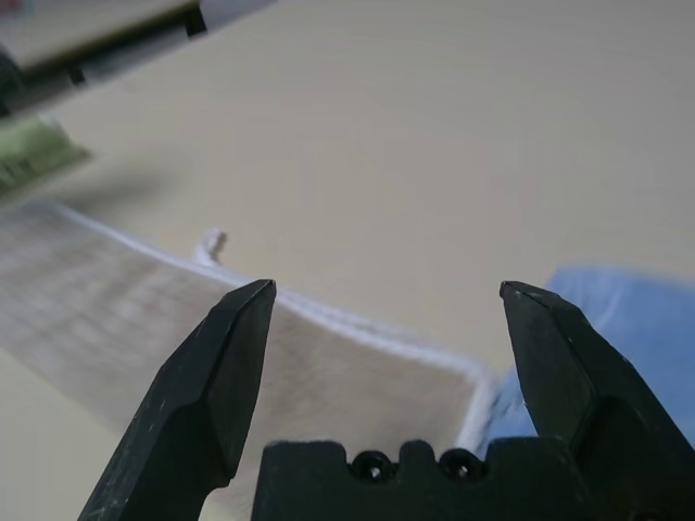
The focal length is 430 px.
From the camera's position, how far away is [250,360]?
10.4 cm

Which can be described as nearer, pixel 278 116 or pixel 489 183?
pixel 489 183

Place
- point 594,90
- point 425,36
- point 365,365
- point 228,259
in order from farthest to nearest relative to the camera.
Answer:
point 425,36 > point 594,90 > point 228,259 > point 365,365

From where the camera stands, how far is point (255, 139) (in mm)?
500

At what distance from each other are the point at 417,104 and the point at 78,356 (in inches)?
17.21

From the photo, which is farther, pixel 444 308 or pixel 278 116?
pixel 278 116

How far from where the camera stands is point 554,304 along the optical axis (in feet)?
0.33

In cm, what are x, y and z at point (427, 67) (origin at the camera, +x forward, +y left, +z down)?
(61.1, -12.6, -27.7)

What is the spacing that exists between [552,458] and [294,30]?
97.5 centimetres

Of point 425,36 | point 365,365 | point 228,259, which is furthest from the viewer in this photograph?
point 425,36

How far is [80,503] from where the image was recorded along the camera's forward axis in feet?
0.67

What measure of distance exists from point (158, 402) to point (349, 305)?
21.1 centimetres

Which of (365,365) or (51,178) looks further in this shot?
(51,178)

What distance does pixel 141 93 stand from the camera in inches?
27.57

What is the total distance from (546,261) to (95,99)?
2.457 feet

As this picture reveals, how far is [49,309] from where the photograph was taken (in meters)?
0.31

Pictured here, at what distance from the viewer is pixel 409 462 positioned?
62 millimetres

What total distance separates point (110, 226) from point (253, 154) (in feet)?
0.54

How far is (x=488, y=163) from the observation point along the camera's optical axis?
0.40 m

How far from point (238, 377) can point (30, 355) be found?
0.26 meters

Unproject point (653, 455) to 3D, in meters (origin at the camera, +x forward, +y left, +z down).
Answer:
(0.066, -0.049, 0.031)

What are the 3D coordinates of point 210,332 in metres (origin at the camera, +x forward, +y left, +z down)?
(0.092, 0.028, 0.016)

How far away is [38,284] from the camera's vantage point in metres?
0.33
